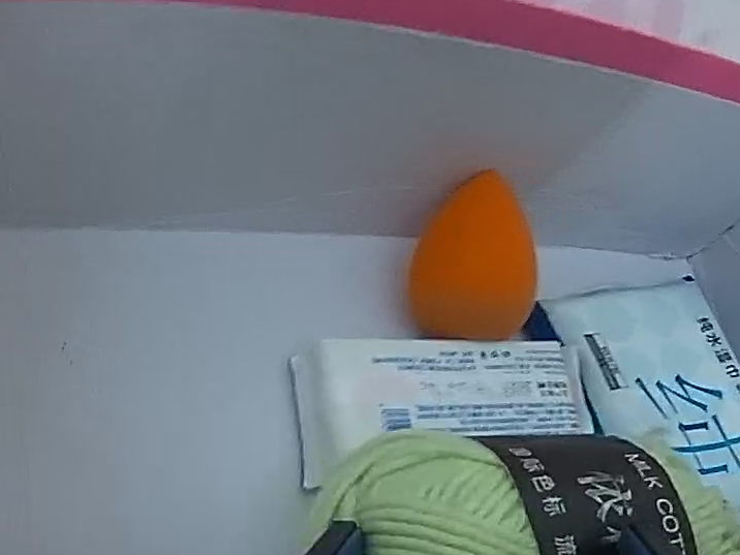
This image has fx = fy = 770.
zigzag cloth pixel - not found
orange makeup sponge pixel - (469, 265)
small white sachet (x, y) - (423, 399)
